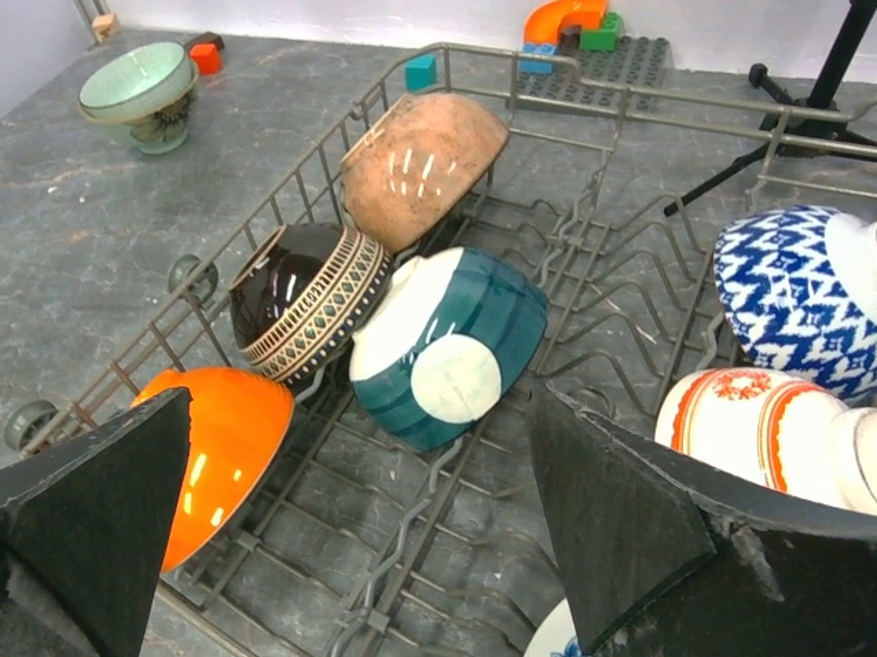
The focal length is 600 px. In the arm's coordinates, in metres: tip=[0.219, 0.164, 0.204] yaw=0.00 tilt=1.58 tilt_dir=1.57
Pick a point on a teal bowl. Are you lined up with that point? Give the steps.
Teal bowl: at (451, 344)
Going straight down, the gripper lands at: (422, 608)
Offset right in the image ≈ 0.026 m
Offset up in the image ≈ 0.086 m
Image right, in the arm's axes = (cos(yaw), sin(yaw)) = (cos(0.00), sin(0.00)) = (1.000, 0.000)
Image up, in the arm's axes = (-sin(yaw), cos(yaw)) = (0.000, 1.000)
Move = offset right * image right + offset up * image up = 0.026 * (1.000, 0.000) + 0.086 * (0.000, 1.000) = (0.026, 0.086) m
Goal = tip + move = (0.219, 0.164) + (0.026, 0.086) = (0.245, 0.250) m
Distance to move = sqrt(0.026^2 + 0.086^2) = 0.090 m
Lined up (within 0.02 m)? 0.090 >= 0.02, so no
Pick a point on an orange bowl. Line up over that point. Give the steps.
Orange bowl: at (232, 440)
Going straight down, the gripper lands at: (422, 608)
Offset right in the image ≈ -0.077 m
Offset up in the image ≈ 0.054 m
Image right, in the arm's axes = (cos(yaw), sin(yaw)) = (cos(0.00), sin(0.00)) = (1.000, 0.000)
Image up, in the arm's axes = (-sin(yaw), cos(yaw)) = (0.000, 1.000)
Move = offset right * image right + offset up * image up = -0.077 * (1.000, 0.000) + 0.054 * (0.000, 1.000) = (-0.077, 0.054) m
Goal = tip + move = (0.219, 0.164) + (-0.077, 0.054) = (0.142, 0.218) m
Distance to move = sqrt((-0.077)^2 + 0.054^2) = 0.094 m
Lined up before the move (within 0.02 m)? 0.094 >= 0.02, so no
